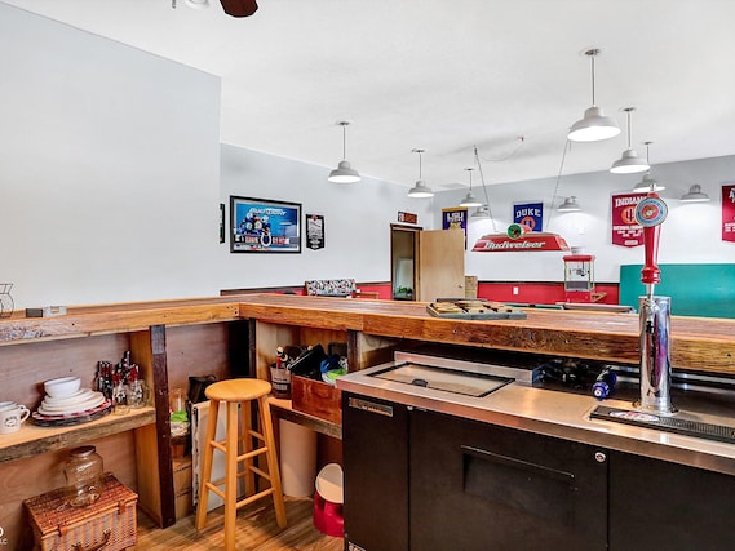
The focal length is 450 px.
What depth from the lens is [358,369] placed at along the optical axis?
1.82 meters

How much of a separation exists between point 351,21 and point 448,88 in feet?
3.74

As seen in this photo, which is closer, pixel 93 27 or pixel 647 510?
pixel 647 510

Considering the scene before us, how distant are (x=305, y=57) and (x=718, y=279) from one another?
5717mm

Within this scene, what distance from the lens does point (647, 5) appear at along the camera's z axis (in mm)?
2264

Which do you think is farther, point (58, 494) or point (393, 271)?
point (393, 271)

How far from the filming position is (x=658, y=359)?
1.13 metres

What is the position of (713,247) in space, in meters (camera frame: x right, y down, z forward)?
(4.45, -0.36, 5.66)

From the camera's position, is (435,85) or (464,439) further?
(435,85)

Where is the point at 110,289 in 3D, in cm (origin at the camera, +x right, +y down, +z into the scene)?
(-152, 8, 270)

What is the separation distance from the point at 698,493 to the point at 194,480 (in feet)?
6.70

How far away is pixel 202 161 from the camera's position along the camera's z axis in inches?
123

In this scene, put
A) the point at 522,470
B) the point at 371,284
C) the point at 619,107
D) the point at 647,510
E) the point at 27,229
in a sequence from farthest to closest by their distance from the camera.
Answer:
1. the point at 371,284
2. the point at 619,107
3. the point at 27,229
4. the point at 522,470
5. the point at 647,510

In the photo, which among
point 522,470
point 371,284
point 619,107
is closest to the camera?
point 522,470

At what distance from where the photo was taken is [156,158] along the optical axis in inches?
114

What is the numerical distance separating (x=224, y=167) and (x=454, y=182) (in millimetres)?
3747

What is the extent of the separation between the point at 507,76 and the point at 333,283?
3.63m

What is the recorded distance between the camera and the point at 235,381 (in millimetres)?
2076

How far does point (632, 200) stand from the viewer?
243 inches

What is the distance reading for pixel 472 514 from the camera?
1.28 m

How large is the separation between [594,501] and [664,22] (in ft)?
8.47

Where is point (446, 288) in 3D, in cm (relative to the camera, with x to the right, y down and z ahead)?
(134, 22, 761)

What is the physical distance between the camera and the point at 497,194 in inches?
293
